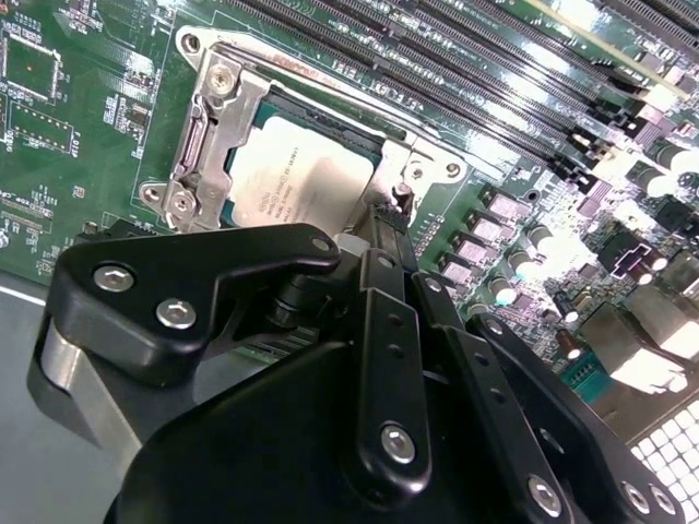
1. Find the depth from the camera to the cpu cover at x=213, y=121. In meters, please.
0.139 m
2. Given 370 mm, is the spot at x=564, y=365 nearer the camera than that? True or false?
true
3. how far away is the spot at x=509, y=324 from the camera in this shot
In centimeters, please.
18.9 cm
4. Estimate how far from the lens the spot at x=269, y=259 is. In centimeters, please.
9.8 cm
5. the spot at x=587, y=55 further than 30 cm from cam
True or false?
false
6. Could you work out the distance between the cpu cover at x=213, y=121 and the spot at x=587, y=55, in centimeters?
11.8 cm
